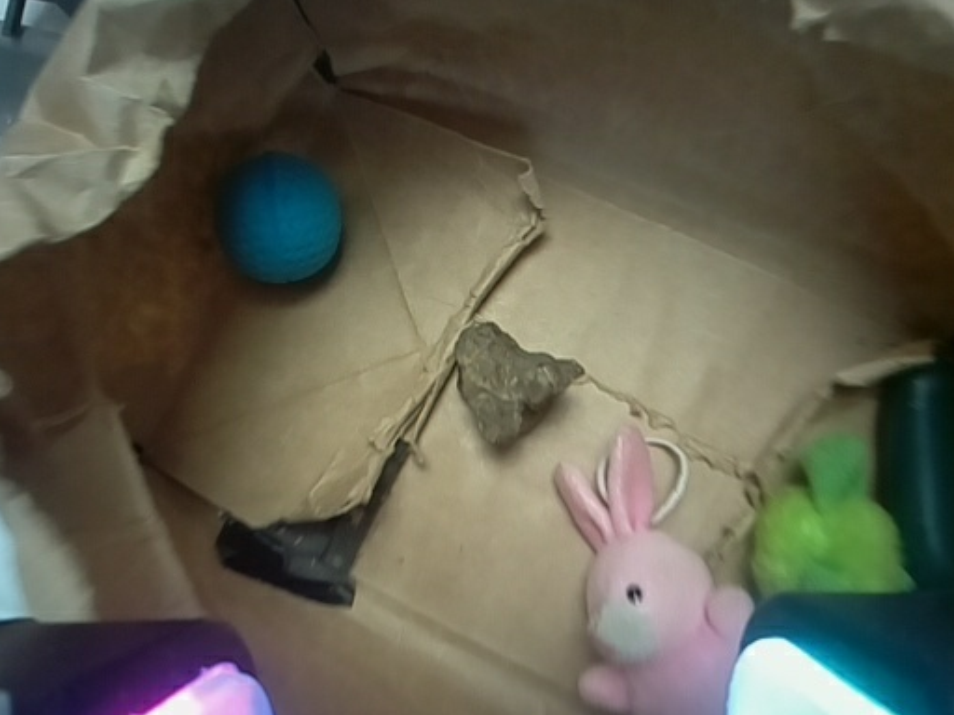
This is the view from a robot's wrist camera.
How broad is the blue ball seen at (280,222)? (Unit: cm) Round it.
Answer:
I'd say 4 centimetres.
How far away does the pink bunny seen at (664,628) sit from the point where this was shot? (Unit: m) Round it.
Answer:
Approximately 0.16 metres.
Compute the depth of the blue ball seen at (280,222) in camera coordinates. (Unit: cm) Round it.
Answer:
I'd estimate 18 centimetres.
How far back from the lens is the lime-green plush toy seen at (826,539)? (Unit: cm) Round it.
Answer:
Looks like 16 centimetres.
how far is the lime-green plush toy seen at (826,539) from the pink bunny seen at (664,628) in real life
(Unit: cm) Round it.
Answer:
Just about 5 centimetres.
